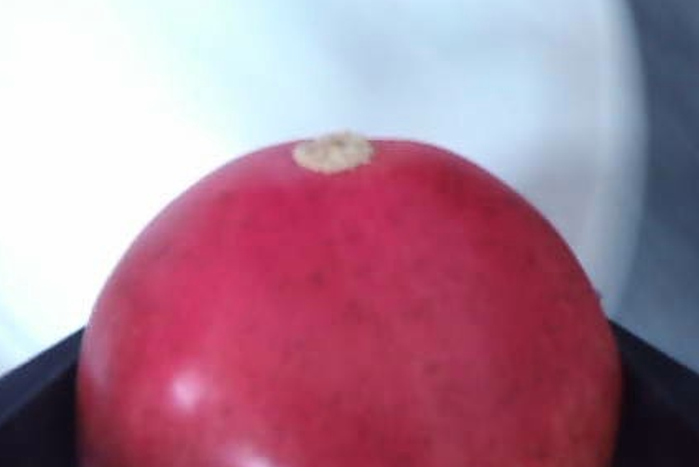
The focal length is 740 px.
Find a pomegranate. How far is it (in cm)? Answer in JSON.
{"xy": [348, 349], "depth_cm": 8.0}
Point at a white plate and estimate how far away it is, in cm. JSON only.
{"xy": [53, 37], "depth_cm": 19.7}
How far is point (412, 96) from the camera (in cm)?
18.2
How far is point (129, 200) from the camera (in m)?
0.20
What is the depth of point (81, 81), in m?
0.20
